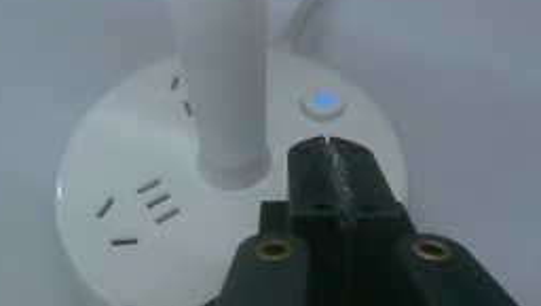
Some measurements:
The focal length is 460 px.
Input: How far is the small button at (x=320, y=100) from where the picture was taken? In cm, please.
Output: 16.9
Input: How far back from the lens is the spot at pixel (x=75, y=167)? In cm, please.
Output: 15.1
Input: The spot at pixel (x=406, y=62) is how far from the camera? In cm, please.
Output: 22.9
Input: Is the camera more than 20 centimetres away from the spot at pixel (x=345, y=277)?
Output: No
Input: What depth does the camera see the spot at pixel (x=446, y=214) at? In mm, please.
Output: 178
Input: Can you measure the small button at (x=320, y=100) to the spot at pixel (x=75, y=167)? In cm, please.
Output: 8.7
